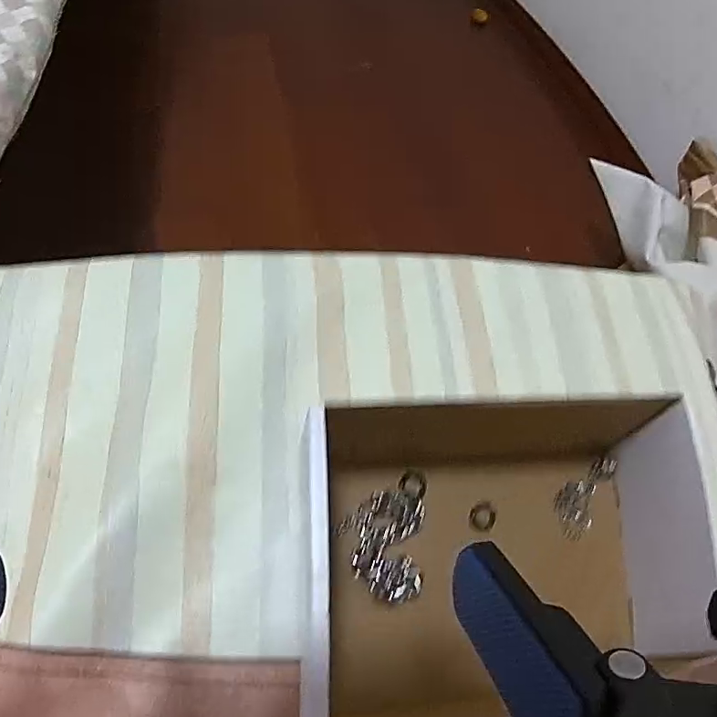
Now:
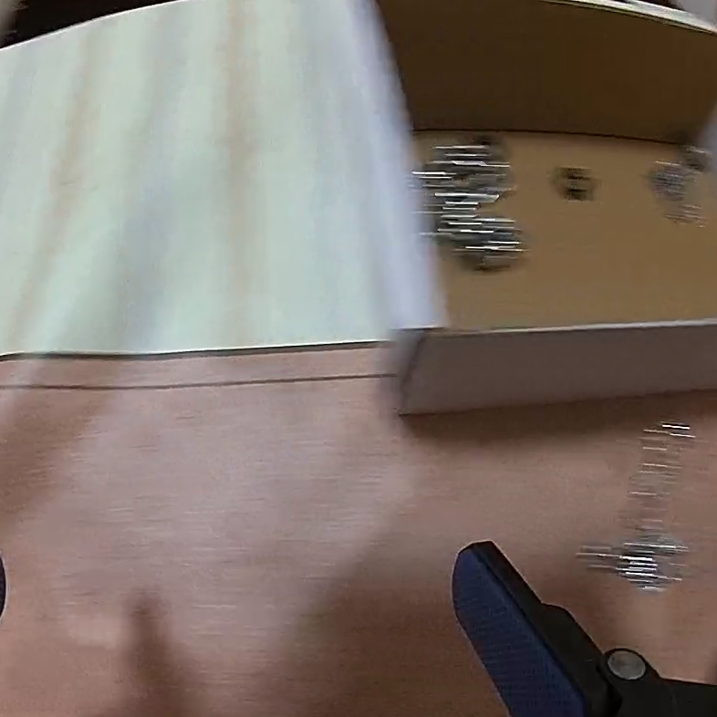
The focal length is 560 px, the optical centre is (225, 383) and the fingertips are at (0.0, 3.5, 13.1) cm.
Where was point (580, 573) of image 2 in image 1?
out of view
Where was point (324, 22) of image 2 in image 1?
[283, 331]
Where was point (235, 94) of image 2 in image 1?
[199, 409]
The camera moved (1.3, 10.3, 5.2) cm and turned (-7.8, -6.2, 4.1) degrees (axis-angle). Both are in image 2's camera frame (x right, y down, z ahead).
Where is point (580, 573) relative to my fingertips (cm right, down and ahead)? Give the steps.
Match in image 1: out of view, so can't triangulate
Depth: about 14.6 cm
Right of the camera: about 11.4 cm
Down from the camera: about 6.1 cm
Offset = (right, down, depth) - fingertips = (11.4, 6.1, 14.6) - (0.0, 3.5, 13.1) = (11.4, 2.6, 1.5) cm
If I closed now, would that point be between the fingertips? no
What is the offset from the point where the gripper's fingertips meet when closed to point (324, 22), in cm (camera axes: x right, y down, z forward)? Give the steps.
Match in image 1: (283, 331)
Lens distortion: too large to triangulate
Depth: about 23.5 cm
Right of the camera: about 4.9 cm
Down from the camera: about -18.1 cm
Offset = (right, down, depth) - fingertips = (4.9, -18.1, 23.5) - (0.0, 3.5, 13.1) = (4.9, -21.6, 10.4) cm
If I closed now, would that point be between the fingertips? no
